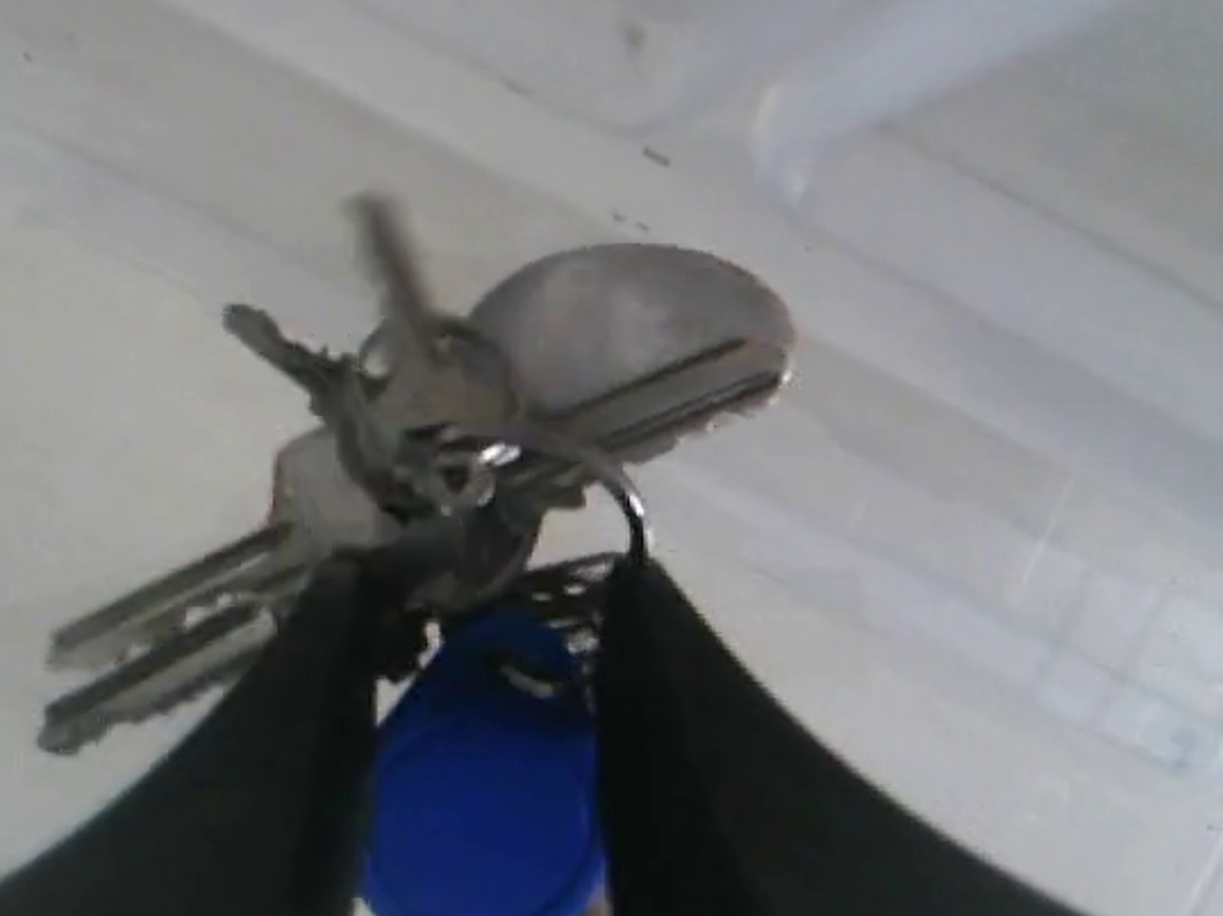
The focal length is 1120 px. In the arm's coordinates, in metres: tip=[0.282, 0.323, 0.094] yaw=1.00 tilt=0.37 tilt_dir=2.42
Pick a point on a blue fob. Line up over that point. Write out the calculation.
Blue fob: at (485, 801)
Where the gripper would land: (487, 636)
Gap right in the picture ~ -0.001 m
Gap up in the picture ~ -0.011 m
Picture right, in the arm's axes = (cos(yaw), sin(yaw)) = (cos(1.00), sin(1.00)) = (0.540, 0.841)
Picture up, in the arm's axes = (-sin(yaw), cos(yaw)) = (-0.841, 0.540)
Move = gap right * picture right + gap up * picture up = -0.001 * (0.540, 0.841) + (-0.011) * (-0.841, 0.540) = (0.009, -0.007) m
Goal = tip + move = (0.282, 0.323) + (0.009, -0.007) = (0.291, 0.316) m
Distance to move = sqrt(0.009**2 + (-0.007)**2) = 0.011 m
Lined up already (within 0.02 m)? 0.011 < 0.02, so yes
